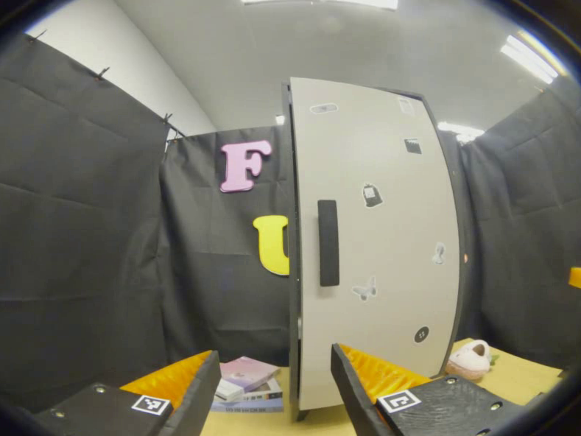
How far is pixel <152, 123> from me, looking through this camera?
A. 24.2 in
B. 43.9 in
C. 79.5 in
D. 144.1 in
B
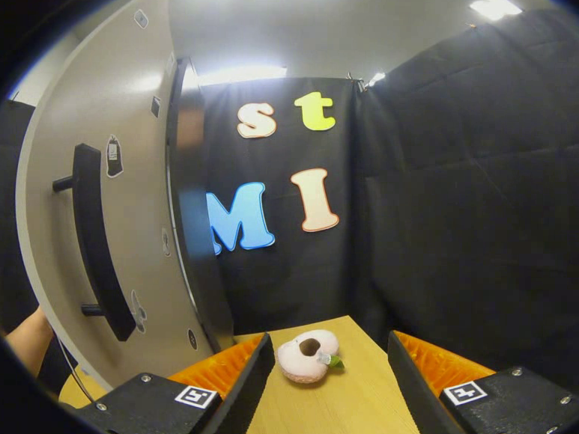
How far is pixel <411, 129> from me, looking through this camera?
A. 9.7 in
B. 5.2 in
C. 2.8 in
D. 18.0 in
A
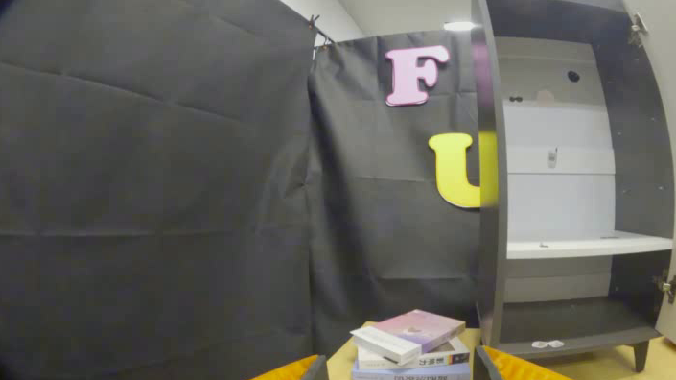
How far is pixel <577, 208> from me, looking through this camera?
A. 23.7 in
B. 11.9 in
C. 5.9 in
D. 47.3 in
A
